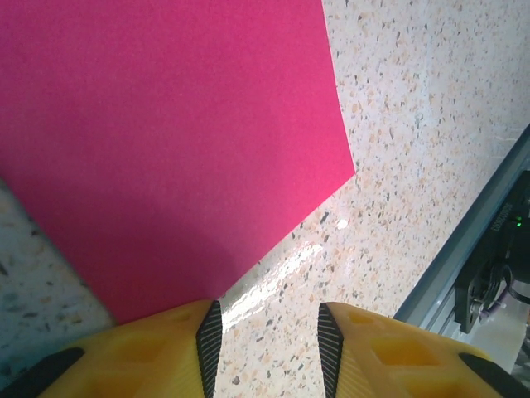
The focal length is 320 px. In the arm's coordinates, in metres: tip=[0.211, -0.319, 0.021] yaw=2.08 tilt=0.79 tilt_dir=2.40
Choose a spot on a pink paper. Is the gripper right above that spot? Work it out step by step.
Pink paper: at (174, 137)
Going straight down, the gripper lands at: (241, 299)
Gap right in the picture ≈ -0.019 m
Gap up in the picture ≈ 0.052 m
Picture right, in the arm's axes = (cos(yaw), sin(yaw)) = (cos(2.08), sin(2.08)) = (-0.487, 0.873)
Picture up, in the arm's axes = (-sin(yaw), cos(yaw)) = (-0.873, -0.487)
Move = gap right · picture right + gap up · picture up = -0.019 · (-0.487, 0.873) + 0.052 · (-0.873, -0.487) = (-0.036, -0.042) m
Target = tip + move = (0.211, -0.319) + (-0.036, -0.042) = (0.175, -0.361) m
Length of the move = √((-0.036)² + (-0.042)²) = 0.055 m
Lined up (within 0.02 m)? 0.055 ≥ 0.02, so no
